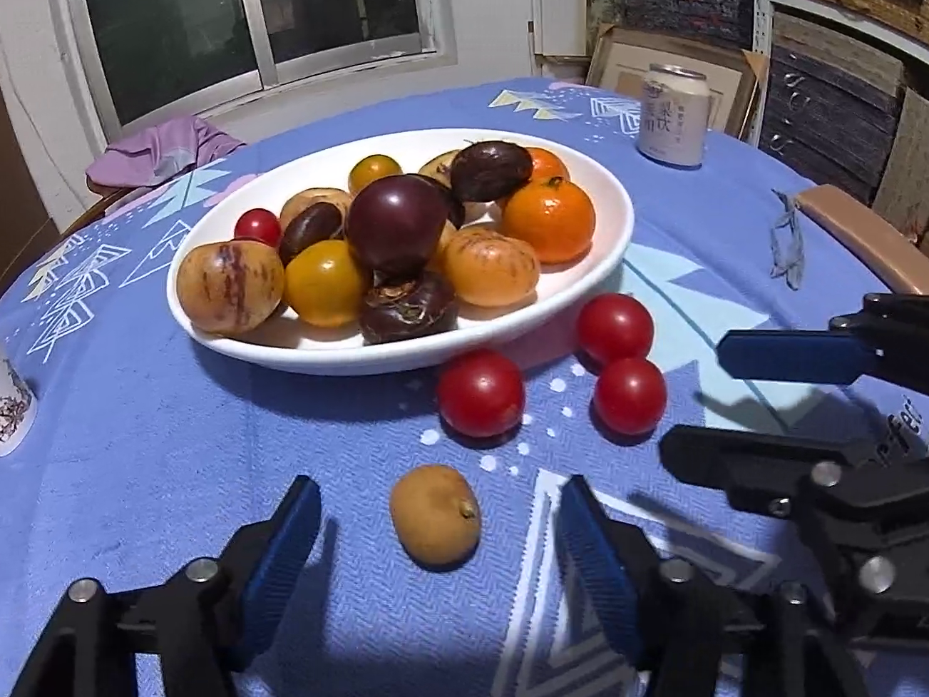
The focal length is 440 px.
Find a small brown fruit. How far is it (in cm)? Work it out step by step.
Position in the image: (436, 523)
Endpoints: (396, 534), (477, 500)
Size in the image = sqrt((477 - 396)^2 + (534 - 500)^2) = 88 px
Actual size: about 2.4 cm
Distance = focal length * actual size / size in the image = 440 * 2.4 / 88 = 12.0 cm
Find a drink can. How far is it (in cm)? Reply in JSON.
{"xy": [674, 115], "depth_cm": 28.2}
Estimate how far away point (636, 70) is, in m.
1.037
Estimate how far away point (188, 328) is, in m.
0.160
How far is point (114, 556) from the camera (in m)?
0.129
